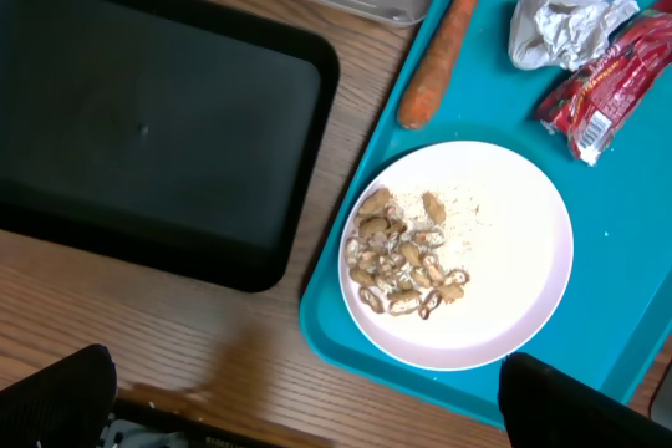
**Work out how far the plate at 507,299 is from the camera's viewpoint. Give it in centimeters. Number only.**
33.9

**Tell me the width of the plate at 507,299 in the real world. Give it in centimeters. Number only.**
18.8

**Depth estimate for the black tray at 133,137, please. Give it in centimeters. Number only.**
30.8

